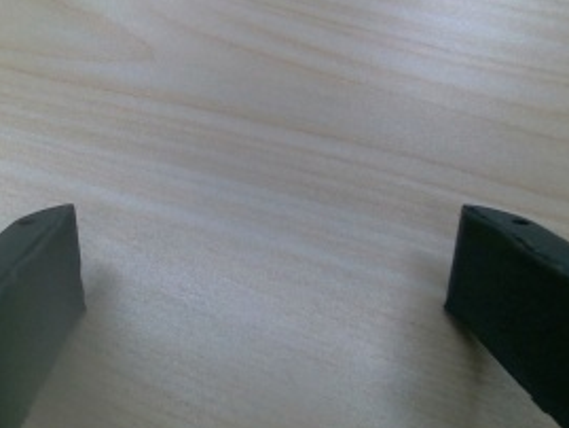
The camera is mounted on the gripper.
The distance between the lens and the surface at <125, 310> is 9.9 centimeters.
From the viewpoint of this photo, the surface at <161, 37> is 13.6 centimeters away.
The range from the camera to the surface at <297, 359> is 9.9 centimeters.
The picture puts the surface at <326, 420> at a depth of 9.4 centimeters.
Checking the surface at <15, 1> against the surface at <87, 414>, the one with less depth is the surface at <87, 414>.
The camera is separated from the surface at <119, 418> by 8.9 centimeters.
The real-world distance between the surface at <161, 37> and the surface at <297, 359> is approximately 10.1 centimeters.
